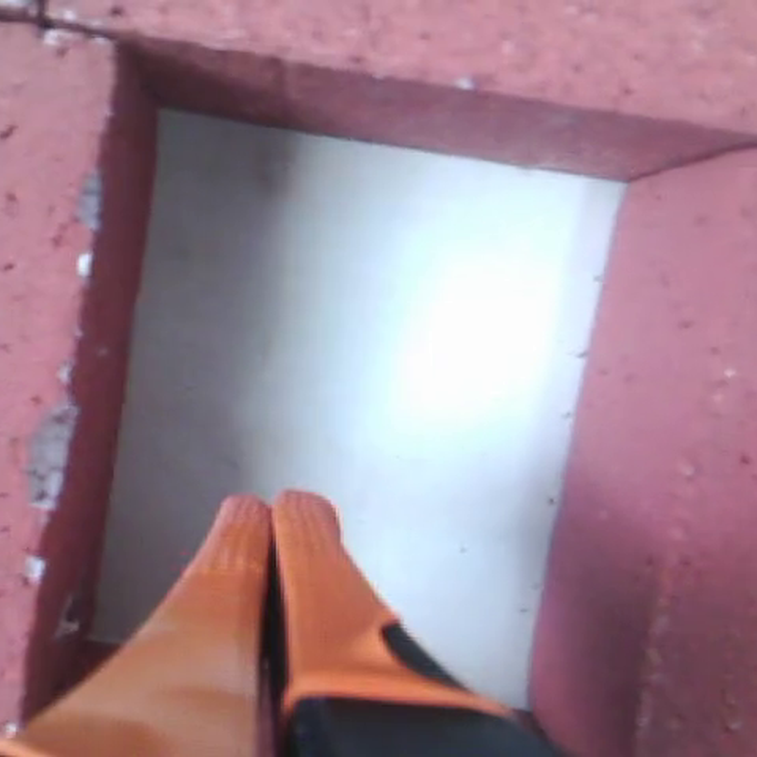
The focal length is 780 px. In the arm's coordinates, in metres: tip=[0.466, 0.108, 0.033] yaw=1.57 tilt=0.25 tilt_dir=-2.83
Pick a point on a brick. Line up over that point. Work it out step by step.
Brick: at (661, 650)
Going straight down, the gripper lands at: (290, 458)
Offset right in the image ≈ 0.061 m
Offset up in the image ≈ -0.015 m
Image right, in the arm's axes = (cos(yaw), sin(yaw)) = (cos(1.57), sin(1.57)) = (0.001, 1.000)
Image up, in the arm's axes = (-sin(yaw), cos(yaw)) = (-1.000, 0.001)
Move = offset right × image right + offset up × image up = 0.061 × (0.001, 1.000) + (-0.015) × (-1.000, 0.001) = (0.015, 0.061) m
New position = tip + move = (0.466, 0.108) + (0.015, 0.061) = (0.481, 0.169) m
Distance to move = √(0.015² + 0.061²) = 0.063 m
Lined up before moving (within 0.02 m)? 0.063 ≥ 0.02, so no
